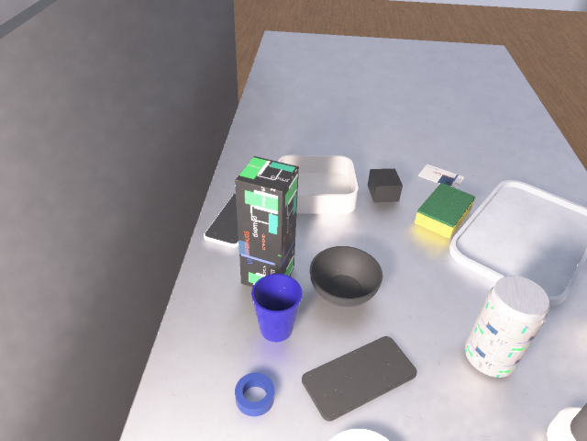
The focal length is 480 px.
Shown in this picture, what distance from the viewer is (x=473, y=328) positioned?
0.674 metres

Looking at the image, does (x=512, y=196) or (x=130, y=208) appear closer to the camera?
(x=130, y=208)

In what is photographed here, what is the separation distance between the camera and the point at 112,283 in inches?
31.43

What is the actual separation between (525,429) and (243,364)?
38.1 centimetres

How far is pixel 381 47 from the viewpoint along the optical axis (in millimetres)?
1585

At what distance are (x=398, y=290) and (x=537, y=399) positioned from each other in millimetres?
246

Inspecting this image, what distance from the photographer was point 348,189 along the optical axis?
98.9 centimetres

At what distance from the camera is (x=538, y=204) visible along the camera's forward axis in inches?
38.29

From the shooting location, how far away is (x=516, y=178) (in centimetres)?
104.4

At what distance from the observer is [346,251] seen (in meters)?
0.802

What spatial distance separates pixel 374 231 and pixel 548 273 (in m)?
0.304

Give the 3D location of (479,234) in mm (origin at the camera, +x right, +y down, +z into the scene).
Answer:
(347, 27, 898)

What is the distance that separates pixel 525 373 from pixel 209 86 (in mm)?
1077

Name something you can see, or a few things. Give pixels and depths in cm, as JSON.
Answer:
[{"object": "tray", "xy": [526, 238], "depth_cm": 89.4}, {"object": "phone", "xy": [358, 378], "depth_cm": 65.9}, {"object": "box", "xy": [266, 219], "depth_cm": 67.8}, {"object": "sponge", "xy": [444, 209], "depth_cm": 90.1}]

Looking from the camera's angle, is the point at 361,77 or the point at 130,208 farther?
the point at 361,77

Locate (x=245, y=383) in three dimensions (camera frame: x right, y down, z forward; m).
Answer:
(-0.064, 0.216, 0.636)

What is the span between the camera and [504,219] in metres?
0.934

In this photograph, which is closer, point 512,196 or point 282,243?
point 282,243
